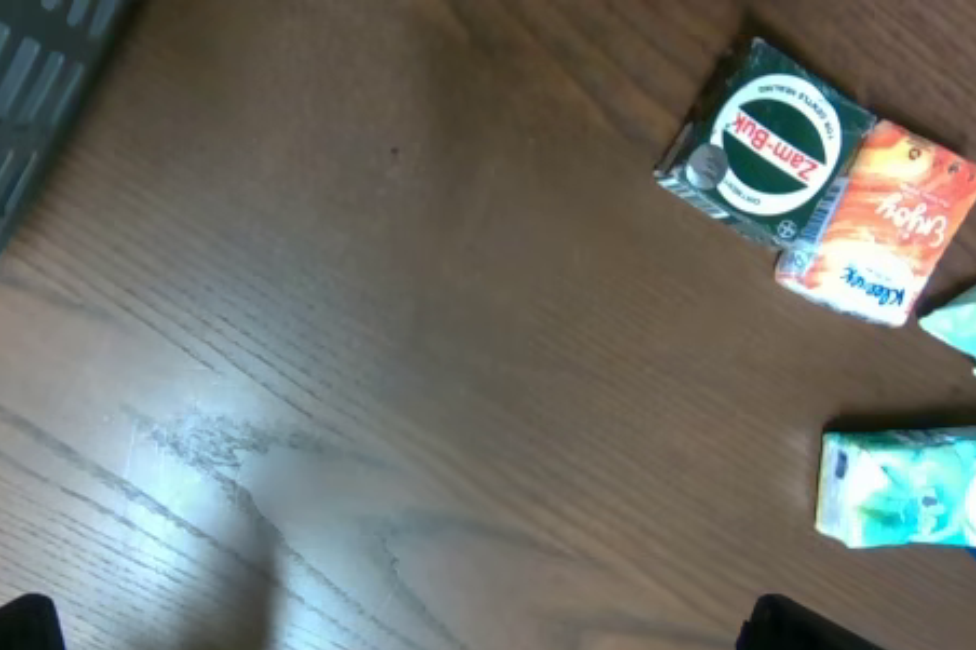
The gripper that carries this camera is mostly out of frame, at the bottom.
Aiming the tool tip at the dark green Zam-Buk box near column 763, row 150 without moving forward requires 15.2 cm right and 3.5 cm up.
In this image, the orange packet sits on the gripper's right.
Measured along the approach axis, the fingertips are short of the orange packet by 21.7 cm.
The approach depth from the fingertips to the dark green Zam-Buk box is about 23.2 cm.
